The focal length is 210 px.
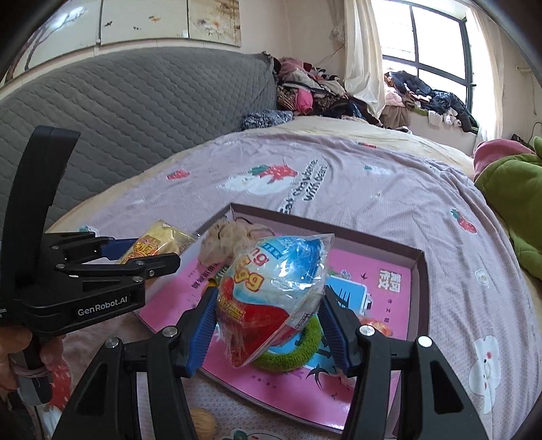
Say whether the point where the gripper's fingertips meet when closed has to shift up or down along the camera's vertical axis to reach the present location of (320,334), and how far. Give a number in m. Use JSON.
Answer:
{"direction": "down", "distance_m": 0.052}

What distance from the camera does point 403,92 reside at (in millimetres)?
1613

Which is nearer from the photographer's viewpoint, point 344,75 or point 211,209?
point 211,209

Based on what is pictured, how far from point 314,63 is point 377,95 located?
833 millimetres

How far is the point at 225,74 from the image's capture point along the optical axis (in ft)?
3.009

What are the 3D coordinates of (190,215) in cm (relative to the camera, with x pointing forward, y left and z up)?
(36.1, 14.4, 4.0)

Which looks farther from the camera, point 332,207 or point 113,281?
point 332,207

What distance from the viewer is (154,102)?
0.625m

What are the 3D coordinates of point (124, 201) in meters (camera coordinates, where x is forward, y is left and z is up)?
(0.435, 0.372, 0.090)

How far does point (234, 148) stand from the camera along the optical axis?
0.655 metres

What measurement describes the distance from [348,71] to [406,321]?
2426 mm

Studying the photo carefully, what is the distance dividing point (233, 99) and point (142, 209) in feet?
3.169

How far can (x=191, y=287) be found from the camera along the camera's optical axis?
0.240 meters

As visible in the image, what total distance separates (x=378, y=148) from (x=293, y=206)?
524 mm

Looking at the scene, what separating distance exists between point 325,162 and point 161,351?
54.5cm

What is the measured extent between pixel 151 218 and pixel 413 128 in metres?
2.660

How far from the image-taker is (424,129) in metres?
1.670

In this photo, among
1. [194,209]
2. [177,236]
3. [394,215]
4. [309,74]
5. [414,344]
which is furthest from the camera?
[309,74]

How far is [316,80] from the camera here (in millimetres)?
1394

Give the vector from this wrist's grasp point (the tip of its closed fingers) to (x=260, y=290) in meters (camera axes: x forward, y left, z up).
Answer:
(-0.038, 0.005, 0.012)

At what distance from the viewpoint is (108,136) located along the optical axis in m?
0.504

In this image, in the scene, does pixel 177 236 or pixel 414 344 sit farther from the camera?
pixel 177 236

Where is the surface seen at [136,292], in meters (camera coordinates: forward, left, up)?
(0.101, 0.078, -0.032)

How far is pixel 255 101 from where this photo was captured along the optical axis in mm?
1172

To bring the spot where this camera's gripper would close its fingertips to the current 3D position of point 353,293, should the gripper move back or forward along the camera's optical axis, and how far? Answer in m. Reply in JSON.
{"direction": "forward", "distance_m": 0.086}

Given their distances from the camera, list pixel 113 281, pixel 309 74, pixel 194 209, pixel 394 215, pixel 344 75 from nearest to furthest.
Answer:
pixel 113 281, pixel 394 215, pixel 194 209, pixel 309 74, pixel 344 75

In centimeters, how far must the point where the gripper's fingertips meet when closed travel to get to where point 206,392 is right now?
11.7
